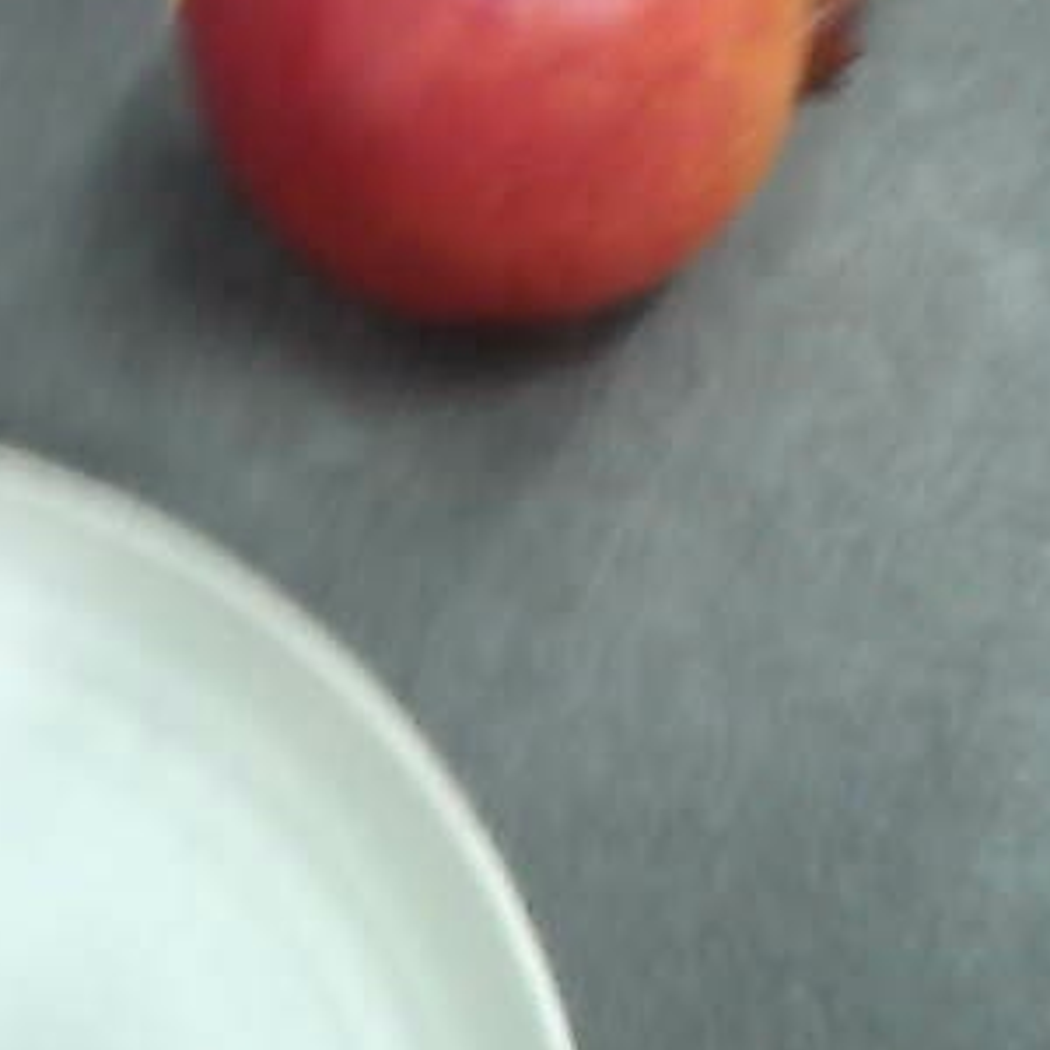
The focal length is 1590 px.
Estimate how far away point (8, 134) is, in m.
0.245
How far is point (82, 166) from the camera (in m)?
0.243
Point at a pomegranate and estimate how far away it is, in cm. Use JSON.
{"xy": [498, 113], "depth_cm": 18.0}
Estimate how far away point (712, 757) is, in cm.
20.6
